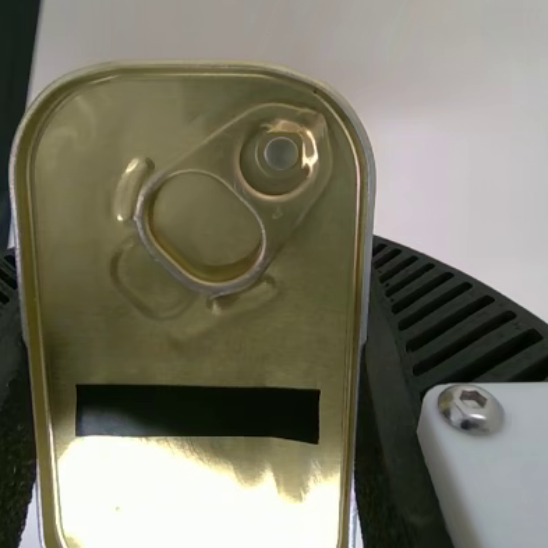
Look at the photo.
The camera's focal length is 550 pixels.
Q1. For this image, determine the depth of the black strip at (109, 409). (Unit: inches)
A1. The camera is 3.5in from the black strip at (109, 409).

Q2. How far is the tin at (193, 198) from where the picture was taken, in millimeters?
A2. 84mm or so.

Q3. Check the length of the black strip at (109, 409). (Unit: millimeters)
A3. Somewhere around 39mm.

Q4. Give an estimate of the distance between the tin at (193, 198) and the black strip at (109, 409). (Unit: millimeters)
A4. 37mm or so.

